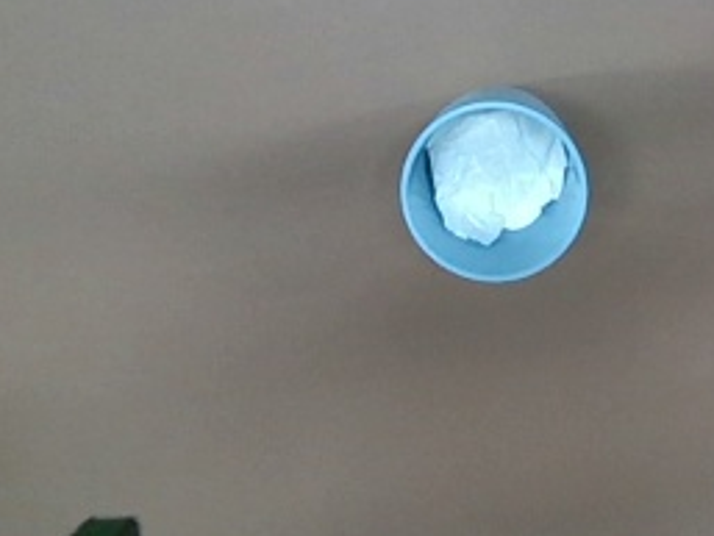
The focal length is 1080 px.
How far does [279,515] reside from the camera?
0.63 m

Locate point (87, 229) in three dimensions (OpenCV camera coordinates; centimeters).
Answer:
(-13.8, -2.2, 59.2)

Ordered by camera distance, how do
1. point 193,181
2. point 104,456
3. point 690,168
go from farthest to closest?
point 104,456 > point 193,181 > point 690,168

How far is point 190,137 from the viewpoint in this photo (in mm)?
568

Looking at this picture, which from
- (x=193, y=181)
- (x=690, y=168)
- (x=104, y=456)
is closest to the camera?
(x=690, y=168)

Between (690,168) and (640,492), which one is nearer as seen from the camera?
(690,168)

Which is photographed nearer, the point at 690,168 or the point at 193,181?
the point at 690,168

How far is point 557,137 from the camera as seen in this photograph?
47.0cm

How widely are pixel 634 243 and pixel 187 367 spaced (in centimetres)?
24.9

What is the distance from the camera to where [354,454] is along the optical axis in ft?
2.02

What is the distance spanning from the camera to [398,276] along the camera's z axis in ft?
1.89

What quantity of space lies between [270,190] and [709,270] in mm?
234

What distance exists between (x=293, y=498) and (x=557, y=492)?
14.7 centimetres

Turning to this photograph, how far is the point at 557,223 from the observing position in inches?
19.45

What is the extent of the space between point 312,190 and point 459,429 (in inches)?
6.08

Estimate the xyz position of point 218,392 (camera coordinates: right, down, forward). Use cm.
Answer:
(-7.3, 6.6, 61.4)

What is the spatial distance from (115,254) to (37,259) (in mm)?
41

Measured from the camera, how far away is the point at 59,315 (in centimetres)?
61.1

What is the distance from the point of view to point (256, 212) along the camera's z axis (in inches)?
22.69

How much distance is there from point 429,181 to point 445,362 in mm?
124

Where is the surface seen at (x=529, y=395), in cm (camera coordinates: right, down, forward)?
(9.4, 6.9, 59.0)

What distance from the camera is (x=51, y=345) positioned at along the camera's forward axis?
617 mm

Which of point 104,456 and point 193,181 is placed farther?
point 104,456
